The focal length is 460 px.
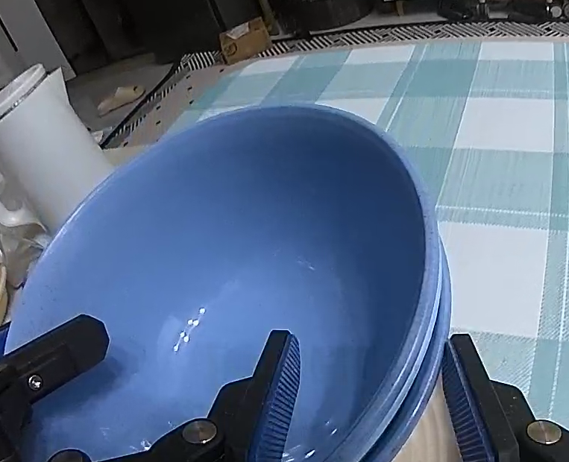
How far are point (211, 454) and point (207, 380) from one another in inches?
4.70

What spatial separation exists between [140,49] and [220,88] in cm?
218.3

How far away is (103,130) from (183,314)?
2.07 m

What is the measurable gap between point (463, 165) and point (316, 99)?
8.14 inches

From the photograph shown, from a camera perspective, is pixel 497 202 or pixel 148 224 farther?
pixel 497 202

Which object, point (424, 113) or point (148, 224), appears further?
point (424, 113)

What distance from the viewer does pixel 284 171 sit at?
201 millimetres

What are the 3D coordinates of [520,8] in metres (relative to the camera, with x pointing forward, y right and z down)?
(1.440, 0.873, -0.876)

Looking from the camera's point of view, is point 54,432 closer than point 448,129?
Yes

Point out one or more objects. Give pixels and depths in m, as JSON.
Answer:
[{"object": "white kettle", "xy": [33, 141], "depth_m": 0.580}]

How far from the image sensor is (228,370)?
19.0cm

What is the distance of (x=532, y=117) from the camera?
343 millimetres

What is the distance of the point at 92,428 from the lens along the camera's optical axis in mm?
163

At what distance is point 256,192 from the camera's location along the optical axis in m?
0.21

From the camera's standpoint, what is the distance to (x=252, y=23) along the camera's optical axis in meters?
2.03

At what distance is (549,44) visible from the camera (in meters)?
0.41

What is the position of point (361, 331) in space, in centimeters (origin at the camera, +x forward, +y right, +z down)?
(16.8, 2.8, 3.8)

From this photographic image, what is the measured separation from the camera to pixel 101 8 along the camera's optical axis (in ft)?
7.60
